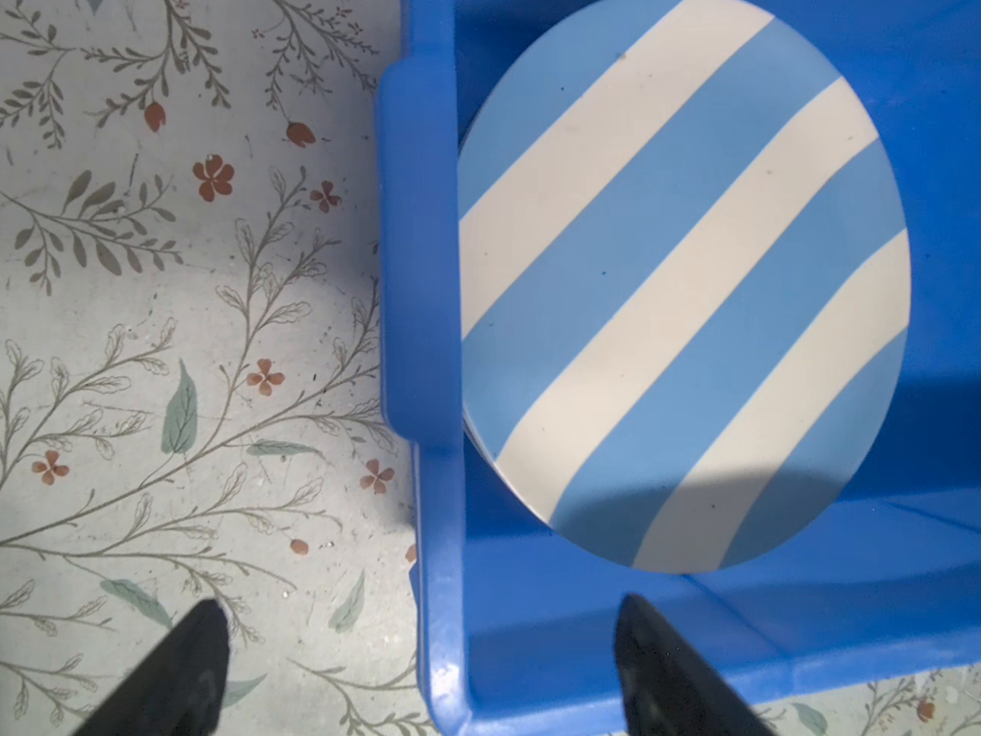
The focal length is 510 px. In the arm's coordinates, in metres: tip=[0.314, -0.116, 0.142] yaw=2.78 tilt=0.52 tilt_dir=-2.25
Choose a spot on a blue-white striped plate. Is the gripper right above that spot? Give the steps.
Blue-white striped plate: pixel (680, 273)
Spot straight below the gripper: (357, 465)
Error right in the picture ≈ 0.122 m
Error up in the picture ≈ 0.076 m
Picture right, in the arm's axes = (cos(yaw), sin(yaw)) = (cos(2.78), sin(2.78)) = (-0.935, 0.354)
Picture up, in the arm's axes = (-sin(yaw), cos(yaw)) = (-0.354, -0.935)
Move = error right * picture right + error up * picture up = 0.122 * (-0.935, 0.354) + 0.076 * (-0.354, -0.935) = (-0.141, -0.028) m
New position = tip + move = (0.314, -0.116) + (-0.141, -0.028) = (0.173, -0.144) m
Distance to move = sqrt((-0.141)^2 + (-0.028)^2) = 0.144 m
Lined up (within 0.02 m)? 0.144 >= 0.02, so no
